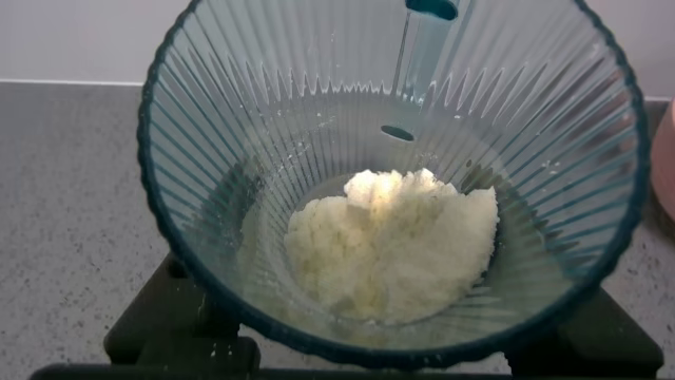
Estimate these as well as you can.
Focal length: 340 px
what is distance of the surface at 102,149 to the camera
That's 36.0cm.
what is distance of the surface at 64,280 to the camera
That's 26.9cm.
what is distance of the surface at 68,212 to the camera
That's 31.2cm.
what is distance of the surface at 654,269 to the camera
That's 21.8cm.
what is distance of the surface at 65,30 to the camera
That's 37.5cm.
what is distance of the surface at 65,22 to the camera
That's 36.7cm.
